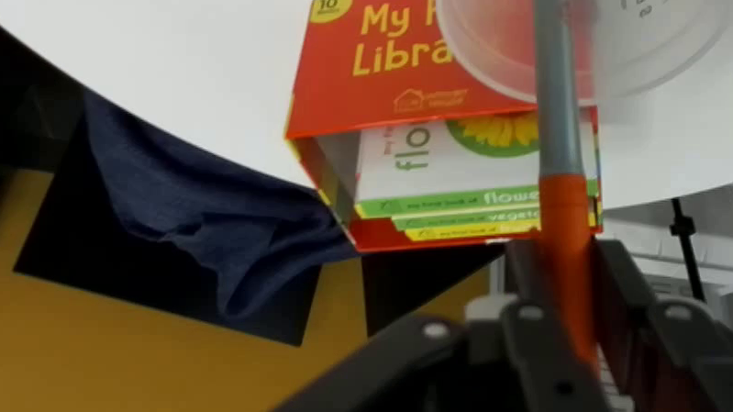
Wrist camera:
- Would you say pixel [533, 185] or pixel [616, 95] is farther from the camera?
= pixel [533, 185]
- If I drew a straight line from pixel [726, 284] to pixel [310, 153], how long would it be, in inches? Just the number.
= 46.1
- Kindly provide the distance between pixel [616, 95] and pixel [108, 112]. Answer in inches. Just the number.
= 18.0
- Give me the range from the camera to pixel [310, 153]. Answer in inches. Just the number.
= 12.6
- How far is pixel [726, 284] from where the picture was taken, in inches? Just the number.
= 48.3
- Depth to pixel [634, 79], please. Answer in inches. Just the number.
= 9.2
- Could you estimate how far pixel [108, 112] is from the camera, in inches? Just the number.
= 22.9
- Roughly how far is pixel [533, 185] from pixel [634, 79] in the actual scene, in inches? Just the number.
= 2.9
